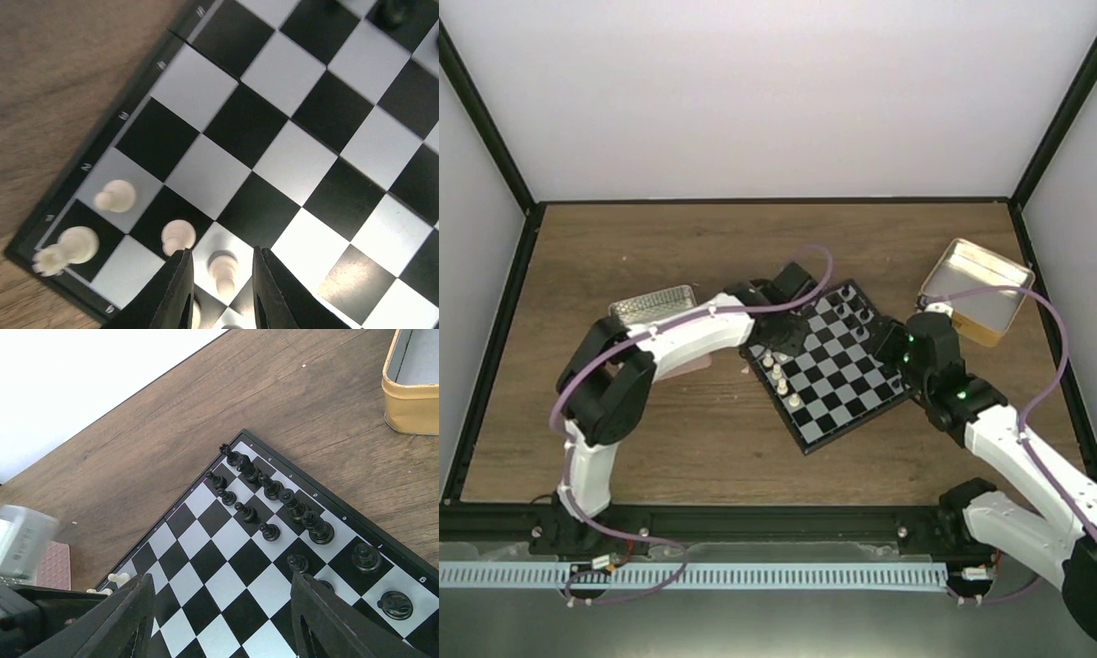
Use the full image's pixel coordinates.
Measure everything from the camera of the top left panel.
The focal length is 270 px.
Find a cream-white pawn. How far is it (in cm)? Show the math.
Pixel: (224, 273)
Opposite edges: (223, 255), (223, 297)
Apparent span = 297 − 255 = 42 px
Physical span ≈ 2.1 cm
Distance = focal length × physical span / apparent span = 270 × 2.1 / 42 = 13.5 cm
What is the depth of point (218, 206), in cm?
13.5
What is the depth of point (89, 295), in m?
0.135
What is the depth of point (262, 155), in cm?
13.6
